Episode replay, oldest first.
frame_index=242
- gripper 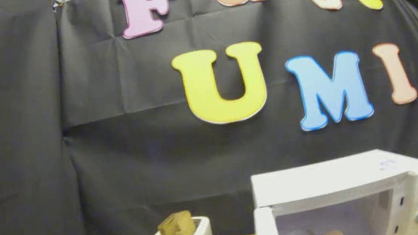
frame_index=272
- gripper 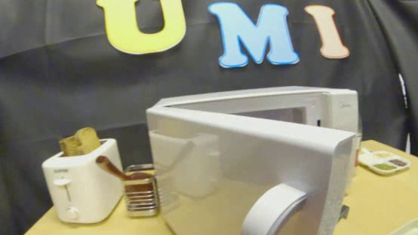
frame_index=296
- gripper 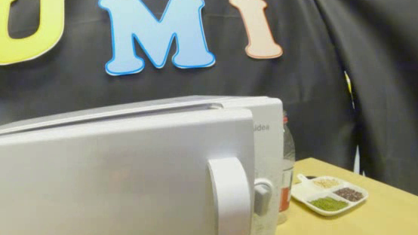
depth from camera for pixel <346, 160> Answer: It's about 1.044 m away.
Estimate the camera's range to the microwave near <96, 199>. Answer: Estimated at 0.144 m.
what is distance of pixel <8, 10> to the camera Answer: The depth is 0.499 m.
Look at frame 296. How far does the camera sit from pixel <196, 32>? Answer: About 0.802 m.
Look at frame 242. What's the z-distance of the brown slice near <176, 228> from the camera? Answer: I'd say 0.520 m.
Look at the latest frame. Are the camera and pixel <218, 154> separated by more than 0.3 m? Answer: no
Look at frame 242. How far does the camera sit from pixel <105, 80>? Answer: Somewhere near 0.917 m.
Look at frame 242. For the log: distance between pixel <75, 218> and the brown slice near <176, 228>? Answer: About 0.467 m.
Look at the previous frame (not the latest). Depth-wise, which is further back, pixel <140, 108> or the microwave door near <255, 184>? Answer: Pixel <140, 108> is further.
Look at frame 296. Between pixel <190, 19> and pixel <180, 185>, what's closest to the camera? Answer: Pixel <180, 185> is closest.
